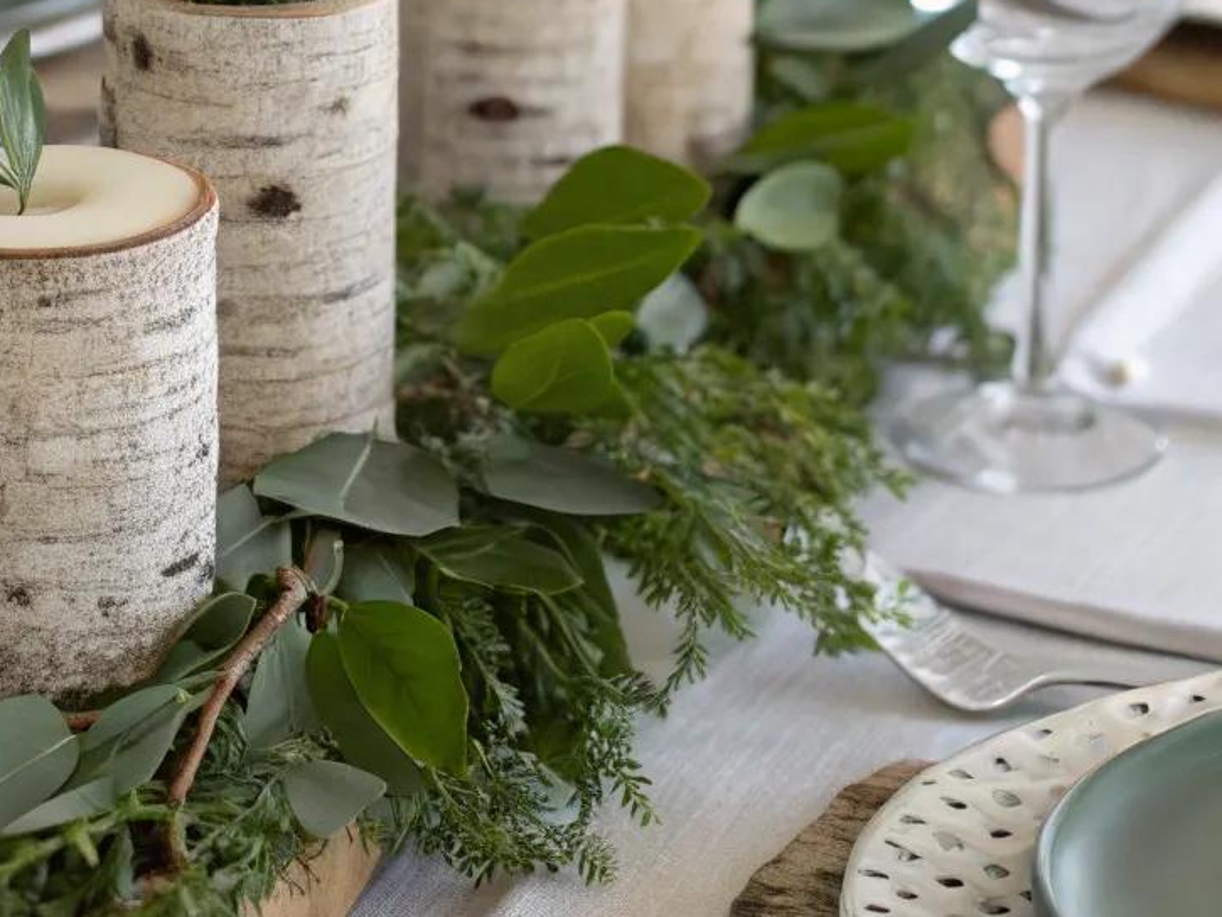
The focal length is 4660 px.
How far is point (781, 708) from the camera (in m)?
1.07
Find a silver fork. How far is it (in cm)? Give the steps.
Pixel: (988, 661)
Endpoints: (868, 624), (1194, 673)
Size in pixels = √((1194 - 868)² + (673 - 624)²) = 330 px
True size ≈ 7.7 cm
Depth = focal length · true size / size in pixels = 4660 · 7.7 / 330 = 108.7 cm
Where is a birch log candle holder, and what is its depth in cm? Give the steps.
Pixel: (37, 429)
Endpoints: (7, 691), (63, 149)
Size in pixels = √((63 - 7)² + (691 - 149)²) = 545 px
True size ≈ 11.1 cm
Depth = focal length · true size / size in pixels = 4660 · 11.1 / 545 = 94.9 cm
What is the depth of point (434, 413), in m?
1.09
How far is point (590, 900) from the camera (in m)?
0.99
